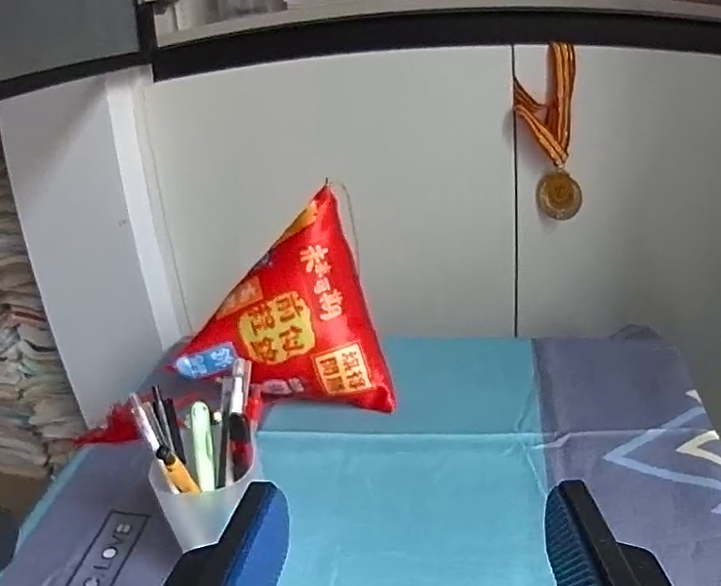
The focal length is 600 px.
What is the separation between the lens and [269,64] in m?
0.769

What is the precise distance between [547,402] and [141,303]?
63.6 cm

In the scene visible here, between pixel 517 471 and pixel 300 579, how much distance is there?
0.190m

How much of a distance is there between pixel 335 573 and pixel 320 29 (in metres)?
0.664

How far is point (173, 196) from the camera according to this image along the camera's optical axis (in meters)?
0.880

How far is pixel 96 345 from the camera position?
3.123 feet

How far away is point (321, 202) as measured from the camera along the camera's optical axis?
1.815ft

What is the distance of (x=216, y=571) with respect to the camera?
0.087 m

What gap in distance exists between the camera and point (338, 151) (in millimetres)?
802

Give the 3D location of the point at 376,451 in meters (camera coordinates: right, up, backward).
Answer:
(0.012, -0.133, -0.493)

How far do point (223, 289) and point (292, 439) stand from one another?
0.457 meters

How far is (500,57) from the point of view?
0.708 metres

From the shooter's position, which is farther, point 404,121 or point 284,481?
point 404,121

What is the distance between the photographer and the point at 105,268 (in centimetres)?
88.0

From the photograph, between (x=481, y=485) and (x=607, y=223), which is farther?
(x=607, y=223)

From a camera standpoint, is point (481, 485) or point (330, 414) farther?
point (330, 414)

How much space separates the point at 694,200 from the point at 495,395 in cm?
43.6

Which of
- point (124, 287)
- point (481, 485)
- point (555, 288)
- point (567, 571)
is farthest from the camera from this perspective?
point (124, 287)

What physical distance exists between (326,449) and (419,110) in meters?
0.462

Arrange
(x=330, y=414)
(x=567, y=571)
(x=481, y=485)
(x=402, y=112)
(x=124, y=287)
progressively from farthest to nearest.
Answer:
1. (x=124, y=287)
2. (x=402, y=112)
3. (x=330, y=414)
4. (x=481, y=485)
5. (x=567, y=571)

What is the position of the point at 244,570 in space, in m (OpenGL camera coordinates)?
(-0.020, -0.045, -0.091)

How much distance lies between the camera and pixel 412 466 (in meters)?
0.474

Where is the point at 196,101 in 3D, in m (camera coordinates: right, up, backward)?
(-0.237, 0.275, -0.810)
